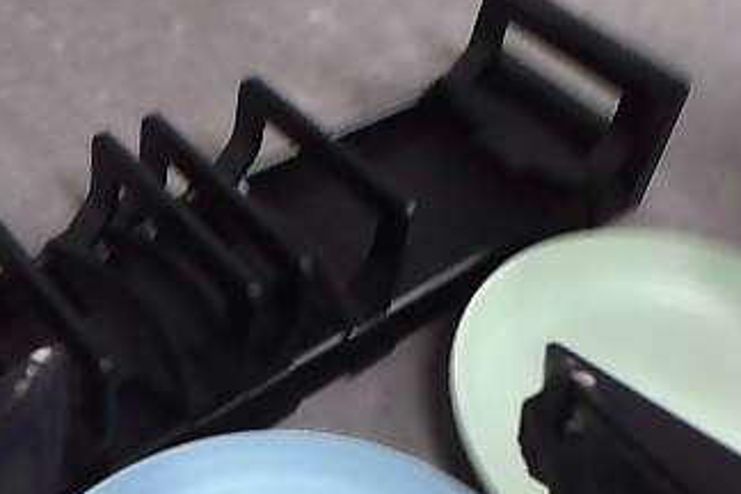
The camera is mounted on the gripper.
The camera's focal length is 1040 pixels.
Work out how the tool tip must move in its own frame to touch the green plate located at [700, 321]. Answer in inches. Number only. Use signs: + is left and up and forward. -7.1, -6.1, 11.9
